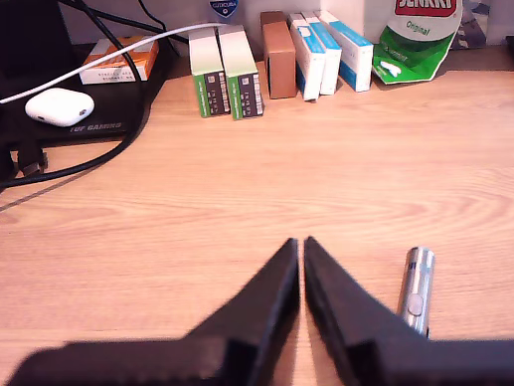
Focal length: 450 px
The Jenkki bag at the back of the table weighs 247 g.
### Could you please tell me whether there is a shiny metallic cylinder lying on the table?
Yes, a shiny metallic cylinder is lying on the table.

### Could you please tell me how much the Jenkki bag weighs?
It weighs 247 g.

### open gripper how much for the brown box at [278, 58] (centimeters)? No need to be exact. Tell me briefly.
About 3 cm across.

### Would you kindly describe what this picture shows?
A dark gripper reaches over a light wooden table with a silver cylinder on it, while small boxes, a green and white Jenkki bag, cables and a small white case sit toward the back.

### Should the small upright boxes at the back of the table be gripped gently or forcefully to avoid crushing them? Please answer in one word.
Gently

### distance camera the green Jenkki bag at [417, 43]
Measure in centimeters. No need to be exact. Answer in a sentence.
It's roughly 53 cm from the lens.

